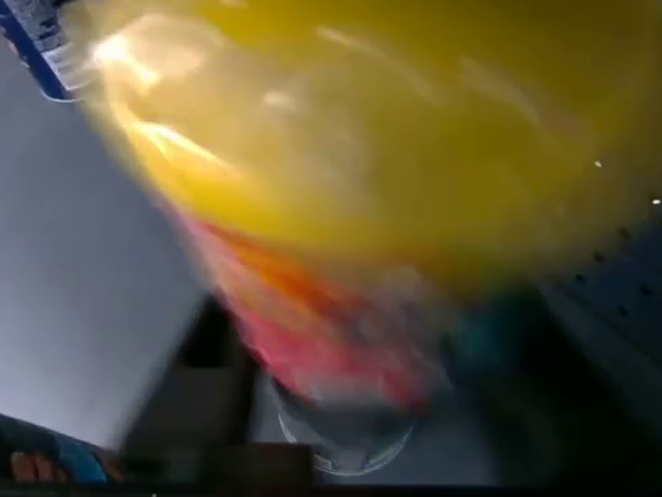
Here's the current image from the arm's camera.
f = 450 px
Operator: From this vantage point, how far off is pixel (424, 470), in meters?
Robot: About 0.208 meters from the camera.
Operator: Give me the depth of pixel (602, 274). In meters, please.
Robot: Roughly 0.230 meters.
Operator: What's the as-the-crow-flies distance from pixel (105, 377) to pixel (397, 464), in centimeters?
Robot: Straight line: 15.8 centimeters.
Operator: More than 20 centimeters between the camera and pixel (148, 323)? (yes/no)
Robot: Yes
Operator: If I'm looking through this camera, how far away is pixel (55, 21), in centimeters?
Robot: That's 31.1 centimeters.
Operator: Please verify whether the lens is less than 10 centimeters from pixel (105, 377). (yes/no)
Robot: No
